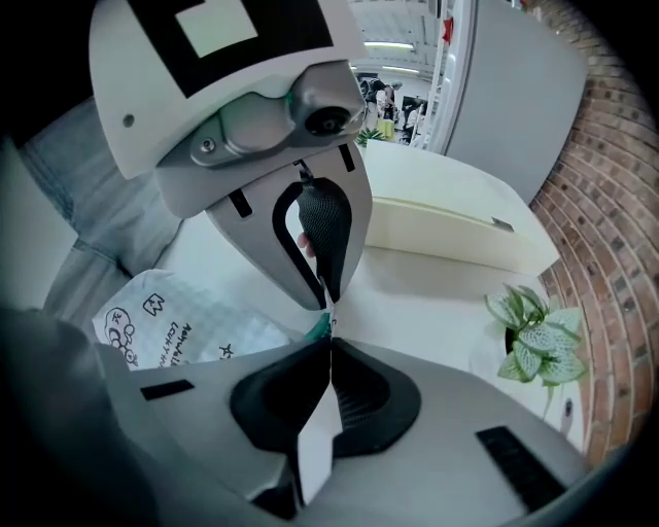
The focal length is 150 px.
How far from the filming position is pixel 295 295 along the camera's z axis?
0.375ft

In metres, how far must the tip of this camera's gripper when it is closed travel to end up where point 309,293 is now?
0.032

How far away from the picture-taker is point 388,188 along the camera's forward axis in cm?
13.8

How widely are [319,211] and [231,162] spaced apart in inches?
2.81

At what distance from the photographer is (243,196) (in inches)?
3.19

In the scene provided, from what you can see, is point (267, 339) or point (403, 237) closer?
point (267, 339)

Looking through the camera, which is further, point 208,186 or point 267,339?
point 267,339

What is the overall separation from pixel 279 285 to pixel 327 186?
0.078 metres

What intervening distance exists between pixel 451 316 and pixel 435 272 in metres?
0.051

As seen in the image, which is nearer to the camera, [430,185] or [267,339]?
[267,339]

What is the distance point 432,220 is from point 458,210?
0.031 m

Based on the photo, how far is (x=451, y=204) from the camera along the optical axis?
129 mm

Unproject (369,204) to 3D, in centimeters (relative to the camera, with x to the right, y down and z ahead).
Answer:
(3.0, -4.6, 11.6)

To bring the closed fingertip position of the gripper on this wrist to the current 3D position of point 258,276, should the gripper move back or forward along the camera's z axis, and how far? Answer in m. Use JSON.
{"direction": "forward", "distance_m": 0.043}

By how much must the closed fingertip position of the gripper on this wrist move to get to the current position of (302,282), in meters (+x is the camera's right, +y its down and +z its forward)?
(-0.014, -0.038, 0.005)

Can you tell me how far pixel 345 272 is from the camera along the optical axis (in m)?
0.126

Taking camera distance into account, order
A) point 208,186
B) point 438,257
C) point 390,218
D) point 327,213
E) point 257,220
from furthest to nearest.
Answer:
point 438,257 > point 390,218 > point 327,213 > point 257,220 > point 208,186

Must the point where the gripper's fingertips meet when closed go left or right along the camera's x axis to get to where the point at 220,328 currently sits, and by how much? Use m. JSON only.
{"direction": "left", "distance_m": 0.075}

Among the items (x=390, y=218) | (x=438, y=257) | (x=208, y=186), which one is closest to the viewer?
(x=208, y=186)

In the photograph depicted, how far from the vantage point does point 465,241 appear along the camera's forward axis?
138mm

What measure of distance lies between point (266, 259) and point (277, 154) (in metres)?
0.065

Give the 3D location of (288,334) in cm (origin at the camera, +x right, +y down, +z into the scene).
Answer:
(-3.4, 5.7, 11.5)

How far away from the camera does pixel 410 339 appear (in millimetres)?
113

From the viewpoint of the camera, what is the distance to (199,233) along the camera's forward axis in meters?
0.195

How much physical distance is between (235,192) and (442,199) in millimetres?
181

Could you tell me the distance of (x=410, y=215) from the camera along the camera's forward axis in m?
0.132

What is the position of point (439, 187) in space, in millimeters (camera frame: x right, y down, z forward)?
(125, -86, 149)
